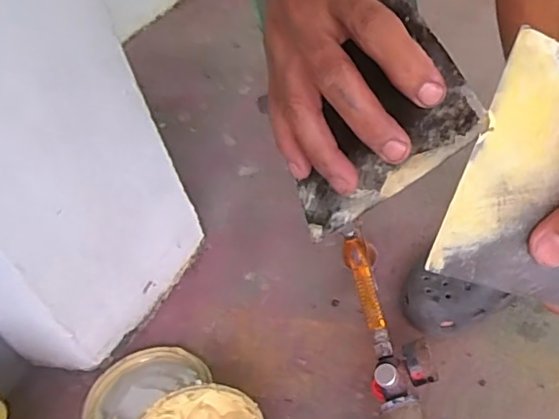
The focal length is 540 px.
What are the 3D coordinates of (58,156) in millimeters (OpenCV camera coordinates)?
(-183, -44, 535)

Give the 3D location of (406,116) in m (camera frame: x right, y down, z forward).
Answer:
(0.069, -0.049, 0.281)

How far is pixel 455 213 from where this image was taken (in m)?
0.26

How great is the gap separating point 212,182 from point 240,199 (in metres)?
0.06

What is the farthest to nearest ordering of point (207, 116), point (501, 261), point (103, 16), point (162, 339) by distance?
point (207, 116) > point (162, 339) > point (103, 16) > point (501, 261)

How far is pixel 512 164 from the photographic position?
0.789ft

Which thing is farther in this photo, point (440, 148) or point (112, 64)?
point (112, 64)

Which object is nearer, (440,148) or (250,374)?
(440,148)

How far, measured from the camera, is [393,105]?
283 millimetres

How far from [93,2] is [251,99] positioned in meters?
0.51

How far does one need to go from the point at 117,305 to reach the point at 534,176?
1.631ft

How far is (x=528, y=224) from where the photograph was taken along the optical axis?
0.792 feet

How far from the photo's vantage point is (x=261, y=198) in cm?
82.0

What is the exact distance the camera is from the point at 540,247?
0.23m

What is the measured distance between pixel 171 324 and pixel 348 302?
0.671 ft

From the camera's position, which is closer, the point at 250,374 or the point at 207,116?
the point at 250,374

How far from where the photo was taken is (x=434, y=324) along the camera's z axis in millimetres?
547

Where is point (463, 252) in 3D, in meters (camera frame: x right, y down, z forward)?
(0.093, 0.021, 0.255)

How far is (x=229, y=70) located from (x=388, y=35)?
92.1 cm

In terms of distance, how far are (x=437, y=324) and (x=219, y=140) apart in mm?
523

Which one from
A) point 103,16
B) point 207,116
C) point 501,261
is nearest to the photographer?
point 501,261

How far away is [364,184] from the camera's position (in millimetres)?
310

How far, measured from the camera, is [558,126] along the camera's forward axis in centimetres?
23.0
